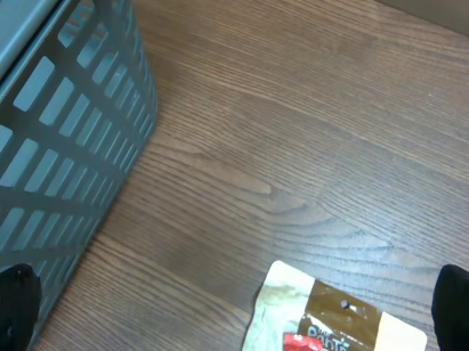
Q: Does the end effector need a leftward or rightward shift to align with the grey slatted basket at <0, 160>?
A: Left
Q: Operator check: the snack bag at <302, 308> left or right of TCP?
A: Right
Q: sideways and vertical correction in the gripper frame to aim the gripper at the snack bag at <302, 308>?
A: Right 67 mm, then down 211 mm
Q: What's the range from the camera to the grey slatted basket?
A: 171 mm
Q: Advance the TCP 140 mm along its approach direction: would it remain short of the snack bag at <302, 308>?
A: Yes
